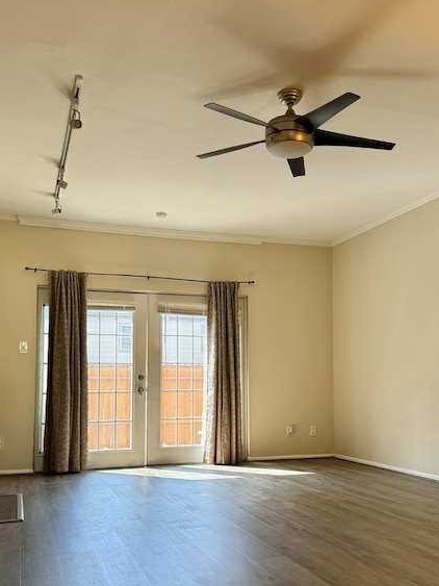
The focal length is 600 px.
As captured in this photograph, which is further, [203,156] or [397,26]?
[203,156]

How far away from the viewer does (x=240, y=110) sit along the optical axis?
421cm

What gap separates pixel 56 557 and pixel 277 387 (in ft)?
15.3

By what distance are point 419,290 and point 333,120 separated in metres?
2.50

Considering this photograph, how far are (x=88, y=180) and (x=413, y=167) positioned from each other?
289cm

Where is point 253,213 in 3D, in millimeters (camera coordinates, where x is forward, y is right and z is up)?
(6680, 378, 862)

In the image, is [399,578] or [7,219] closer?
[399,578]

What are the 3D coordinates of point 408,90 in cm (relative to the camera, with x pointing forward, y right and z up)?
(386, 120, 128)

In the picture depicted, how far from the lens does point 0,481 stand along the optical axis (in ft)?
19.6

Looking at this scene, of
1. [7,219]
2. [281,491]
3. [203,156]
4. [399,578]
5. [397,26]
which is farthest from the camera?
[7,219]

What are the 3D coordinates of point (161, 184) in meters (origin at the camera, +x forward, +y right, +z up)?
(5.71, -0.53, 1.00)

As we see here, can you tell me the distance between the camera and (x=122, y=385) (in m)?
7.00

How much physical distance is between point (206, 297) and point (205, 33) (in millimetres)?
4382

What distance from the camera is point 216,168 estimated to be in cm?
524

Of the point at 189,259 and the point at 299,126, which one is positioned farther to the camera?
the point at 189,259

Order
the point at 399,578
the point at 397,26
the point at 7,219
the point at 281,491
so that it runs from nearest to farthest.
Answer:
the point at 399,578 < the point at 397,26 < the point at 281,491 < the point at 7,219

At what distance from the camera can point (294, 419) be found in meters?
7.56

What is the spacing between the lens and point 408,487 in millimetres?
5198

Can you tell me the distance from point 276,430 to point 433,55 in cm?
508

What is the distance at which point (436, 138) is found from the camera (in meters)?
4.60

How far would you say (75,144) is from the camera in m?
4.80

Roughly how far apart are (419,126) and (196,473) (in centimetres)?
406

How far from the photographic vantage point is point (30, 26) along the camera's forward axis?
3.30m
